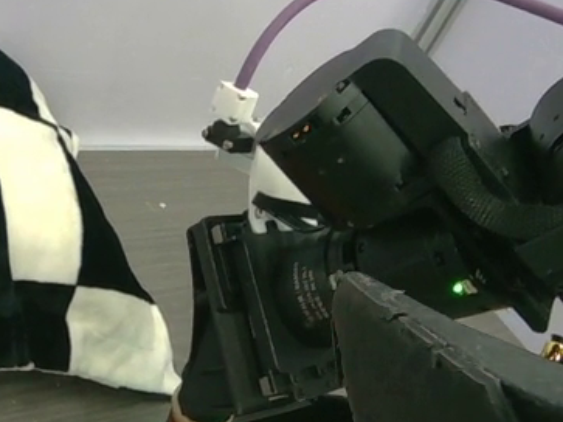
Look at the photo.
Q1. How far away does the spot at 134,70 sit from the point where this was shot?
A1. 81.3 cm

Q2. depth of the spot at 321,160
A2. 26.5 cm

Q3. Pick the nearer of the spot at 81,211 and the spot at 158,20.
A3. The spot at 81,211

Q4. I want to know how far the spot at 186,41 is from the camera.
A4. 82.5 cm

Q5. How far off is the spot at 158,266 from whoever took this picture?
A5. 72.8 cm

